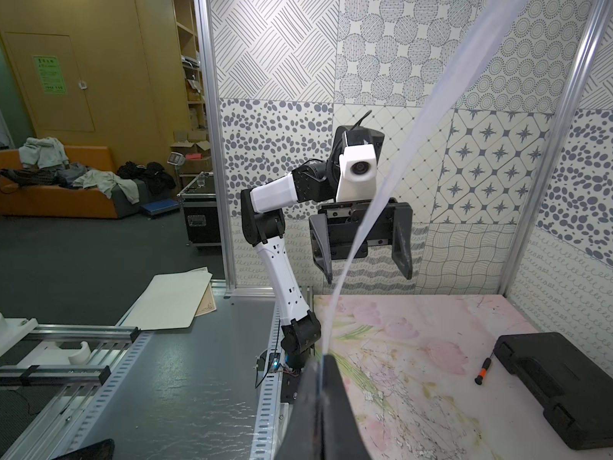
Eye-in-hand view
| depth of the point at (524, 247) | 34.0 in. |
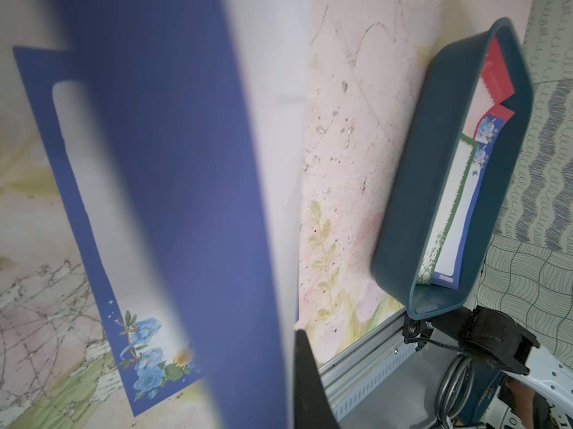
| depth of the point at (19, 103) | 5.0 in. |
